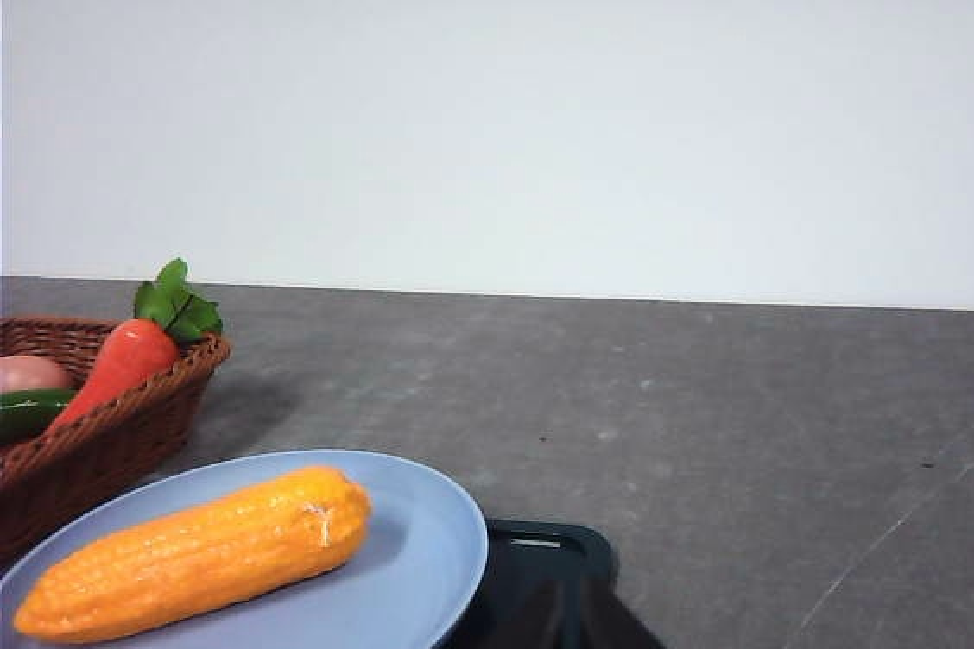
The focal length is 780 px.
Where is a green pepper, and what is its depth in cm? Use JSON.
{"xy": [28, 409], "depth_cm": 45.6}
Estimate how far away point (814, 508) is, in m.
0.413
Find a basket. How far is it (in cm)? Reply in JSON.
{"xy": [59, 473], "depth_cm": 37.6}
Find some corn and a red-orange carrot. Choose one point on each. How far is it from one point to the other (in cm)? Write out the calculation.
Corn: at (282, 530), depth ≈ 33.2 cm
Red-orange carrot: at (135, 349), depth ≈ 43.8 cm
Difference across the image ≈ 14.8 cm
Depth difference = 43.8 - 33.2 = 10.6 cm
Distance = √(difference across the image² + depth difference²) = √(14.8² + 10.6²) = 18.2 cm
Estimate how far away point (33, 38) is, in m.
0.719
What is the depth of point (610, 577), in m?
0.357
